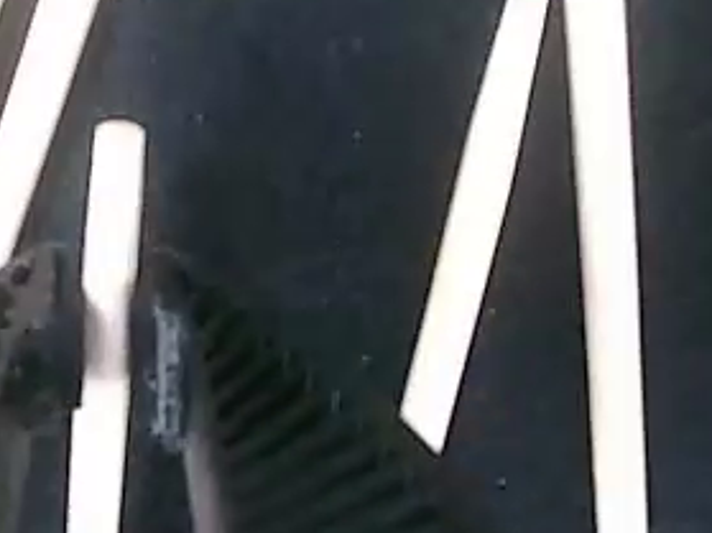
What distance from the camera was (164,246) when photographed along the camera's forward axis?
130 millimetres

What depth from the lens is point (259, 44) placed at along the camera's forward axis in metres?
0.120

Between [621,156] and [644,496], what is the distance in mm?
46

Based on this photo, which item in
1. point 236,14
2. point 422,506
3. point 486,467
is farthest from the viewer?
point 486,467

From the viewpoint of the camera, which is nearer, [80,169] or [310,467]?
[310,467]

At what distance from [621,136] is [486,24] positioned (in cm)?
2.0

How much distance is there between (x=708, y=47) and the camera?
124 mm

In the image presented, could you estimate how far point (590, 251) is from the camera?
0.134m

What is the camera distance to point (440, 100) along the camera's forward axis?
124 millimetres

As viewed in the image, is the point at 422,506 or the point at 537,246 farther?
the point at 537,246

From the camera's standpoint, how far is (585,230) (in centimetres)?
13.3

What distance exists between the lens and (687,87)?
0.126 meters

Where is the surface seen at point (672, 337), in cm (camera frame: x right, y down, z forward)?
(3.6, 0.8, 14.0)

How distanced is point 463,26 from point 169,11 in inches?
1.22

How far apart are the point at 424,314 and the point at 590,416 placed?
25mm

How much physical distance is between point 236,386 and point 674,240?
0.055 meters

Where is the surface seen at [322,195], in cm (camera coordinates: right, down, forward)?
(-0.4, -0.8, 12.8)

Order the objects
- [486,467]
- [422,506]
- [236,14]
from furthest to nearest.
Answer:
[486,467]
[236,14]
[422,506]

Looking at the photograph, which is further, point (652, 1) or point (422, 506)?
point (652, 1)

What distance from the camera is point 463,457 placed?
0.147 meters

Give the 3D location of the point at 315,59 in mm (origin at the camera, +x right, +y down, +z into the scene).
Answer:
(-4, -22, 121)

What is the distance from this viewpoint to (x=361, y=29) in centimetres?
12.0
